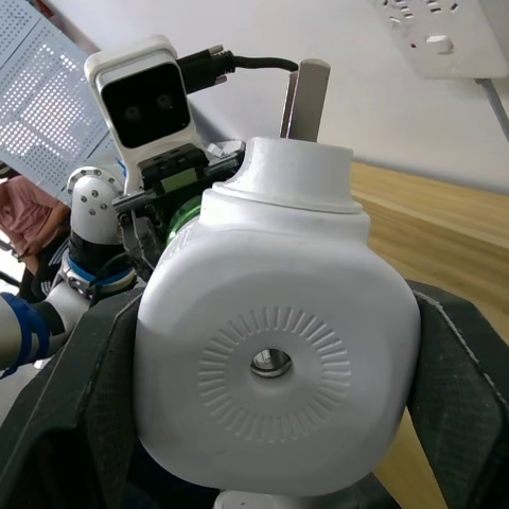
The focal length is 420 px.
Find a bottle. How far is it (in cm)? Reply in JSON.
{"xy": [278, 329], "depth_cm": 8.0}
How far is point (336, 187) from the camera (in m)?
0.081
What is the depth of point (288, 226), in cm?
7.9
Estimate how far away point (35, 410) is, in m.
0.060
